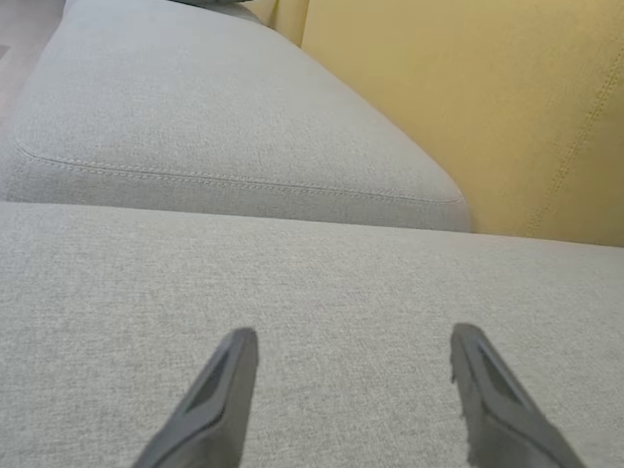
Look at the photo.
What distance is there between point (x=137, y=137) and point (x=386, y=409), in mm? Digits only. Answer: 415
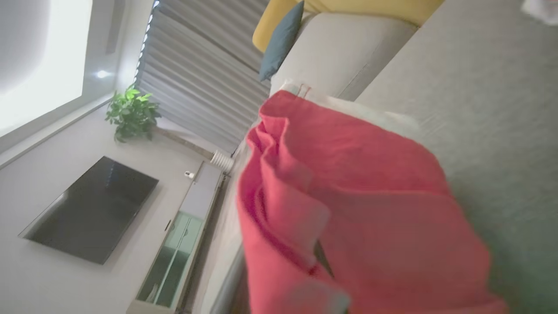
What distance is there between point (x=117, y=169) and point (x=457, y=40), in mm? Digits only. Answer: 3286
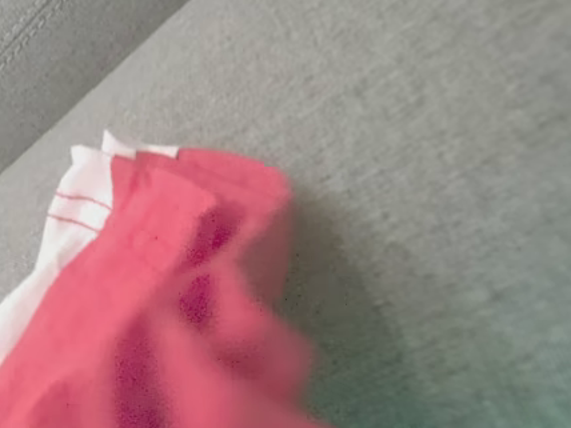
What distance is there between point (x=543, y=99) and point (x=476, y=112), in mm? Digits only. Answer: 9
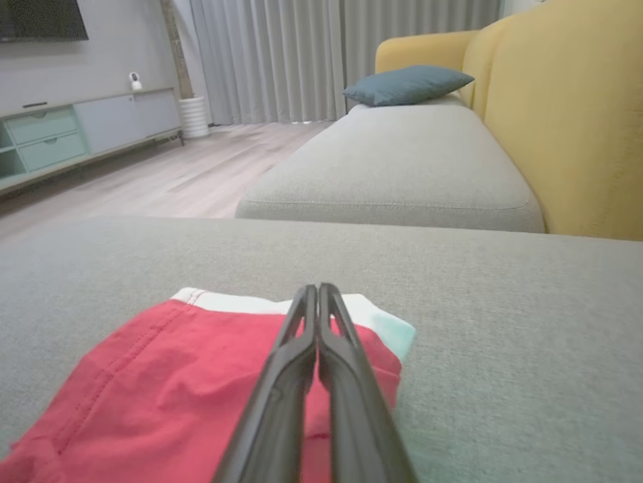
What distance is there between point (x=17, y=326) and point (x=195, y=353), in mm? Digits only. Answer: 221
